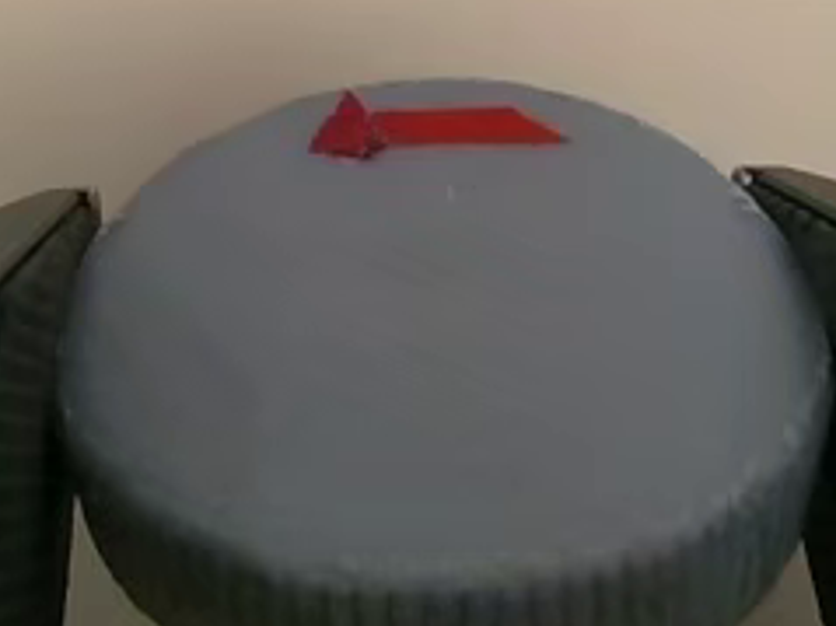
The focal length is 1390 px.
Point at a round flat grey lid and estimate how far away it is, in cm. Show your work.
Position in the image: (438, 368)
Edges: (61, 396), (830, 396)
Size in pixels = 830 - 61 = 769 px
Actual size ≈ 4.4 cm
Depth = focal length × actual size / size in pixels = 1390 × 4.4 / 769 = 8.0 cm
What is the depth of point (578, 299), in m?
0.08
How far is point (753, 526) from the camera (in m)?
0.07
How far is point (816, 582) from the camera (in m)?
0.09
